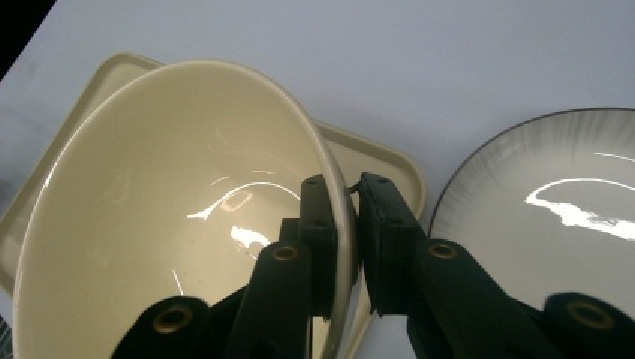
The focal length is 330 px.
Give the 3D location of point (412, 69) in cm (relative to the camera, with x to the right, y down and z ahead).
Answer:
(7.7, -8.8, 25.7)

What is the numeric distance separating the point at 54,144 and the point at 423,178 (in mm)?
382

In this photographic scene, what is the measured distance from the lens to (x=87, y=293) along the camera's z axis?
0.381ft

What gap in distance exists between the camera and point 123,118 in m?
0.113

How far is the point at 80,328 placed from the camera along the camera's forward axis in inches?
4.22

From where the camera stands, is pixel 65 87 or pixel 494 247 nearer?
pixel 494 247

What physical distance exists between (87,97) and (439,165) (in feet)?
1.229

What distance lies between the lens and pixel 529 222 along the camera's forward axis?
20.1 cm

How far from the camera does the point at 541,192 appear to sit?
202mm

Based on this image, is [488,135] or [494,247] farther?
[488,135]

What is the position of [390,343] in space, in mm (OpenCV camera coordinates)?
(48, 106, 209)

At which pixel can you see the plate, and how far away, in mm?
(554, 208), 199 mm

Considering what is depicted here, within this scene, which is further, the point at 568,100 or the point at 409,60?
the point at 409,60

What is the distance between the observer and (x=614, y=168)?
0.190 m

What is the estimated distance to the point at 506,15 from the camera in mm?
245

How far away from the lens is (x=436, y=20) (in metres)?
0.262

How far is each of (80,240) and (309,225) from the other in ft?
0.328

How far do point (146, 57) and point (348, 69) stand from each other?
8.71 inches

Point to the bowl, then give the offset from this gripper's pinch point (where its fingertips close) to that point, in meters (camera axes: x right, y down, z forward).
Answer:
(171,217), offset (-0.072, 0.008, 0.030)
